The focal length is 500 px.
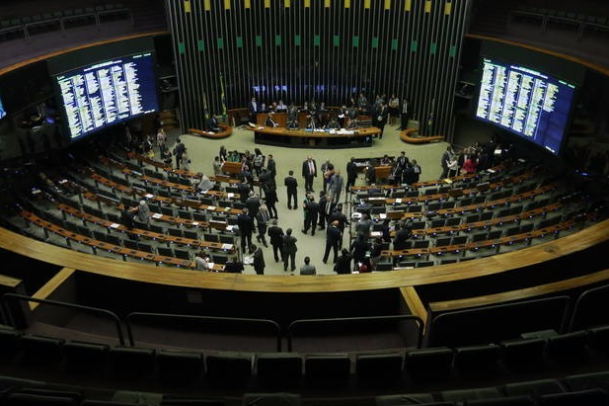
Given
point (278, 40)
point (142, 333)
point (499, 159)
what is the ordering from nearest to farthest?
point (142, 333) < point (499, 159) < point (278, 40)

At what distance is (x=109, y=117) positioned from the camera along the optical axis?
15.2m

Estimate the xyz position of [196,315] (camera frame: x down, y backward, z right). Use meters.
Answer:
(1.22, -5.36, -1.17)

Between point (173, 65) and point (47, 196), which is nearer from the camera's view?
point (47, 196)

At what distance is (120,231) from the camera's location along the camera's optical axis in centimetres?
1050

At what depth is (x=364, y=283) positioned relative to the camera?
5.30m

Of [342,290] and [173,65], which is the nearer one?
[342,290]

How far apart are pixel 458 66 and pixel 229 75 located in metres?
8.08

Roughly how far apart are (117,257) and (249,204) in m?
2.93

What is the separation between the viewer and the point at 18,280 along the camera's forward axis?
5.08 m

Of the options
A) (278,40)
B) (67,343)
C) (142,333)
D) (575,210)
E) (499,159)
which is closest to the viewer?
(67,343)

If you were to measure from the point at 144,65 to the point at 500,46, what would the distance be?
1092cm

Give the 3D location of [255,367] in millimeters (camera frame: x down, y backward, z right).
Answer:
(1497, -4481, -447)

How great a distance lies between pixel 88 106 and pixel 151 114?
304 cm

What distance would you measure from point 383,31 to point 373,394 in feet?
51.6

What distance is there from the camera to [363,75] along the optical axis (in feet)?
61.1

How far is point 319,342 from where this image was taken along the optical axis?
17.3ft

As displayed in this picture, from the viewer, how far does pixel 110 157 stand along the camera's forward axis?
15253mm

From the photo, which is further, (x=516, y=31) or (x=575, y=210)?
(x=516, y=31)

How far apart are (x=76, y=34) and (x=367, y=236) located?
11690 mm

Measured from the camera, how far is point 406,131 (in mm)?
17997

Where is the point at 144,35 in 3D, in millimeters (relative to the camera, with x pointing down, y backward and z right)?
(-5366, -15968, -5119)

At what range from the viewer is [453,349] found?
4710mm
